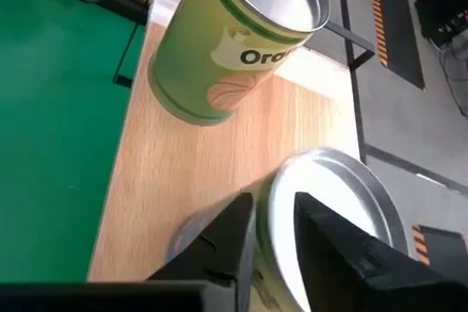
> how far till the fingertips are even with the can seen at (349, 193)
approx. 2.6 centimeters
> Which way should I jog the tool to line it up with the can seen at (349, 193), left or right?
right
